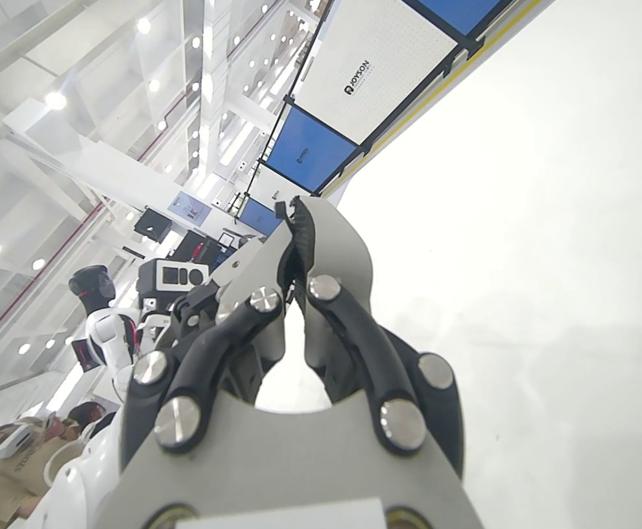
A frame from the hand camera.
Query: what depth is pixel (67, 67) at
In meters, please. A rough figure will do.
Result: 3.32
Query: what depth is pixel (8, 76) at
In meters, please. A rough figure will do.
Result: 3.12
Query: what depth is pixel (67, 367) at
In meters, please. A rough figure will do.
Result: 5.57
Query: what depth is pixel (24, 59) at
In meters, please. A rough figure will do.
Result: 3.16
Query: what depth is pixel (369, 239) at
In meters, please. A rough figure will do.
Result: 0.44
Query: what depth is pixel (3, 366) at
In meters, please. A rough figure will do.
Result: 4.99
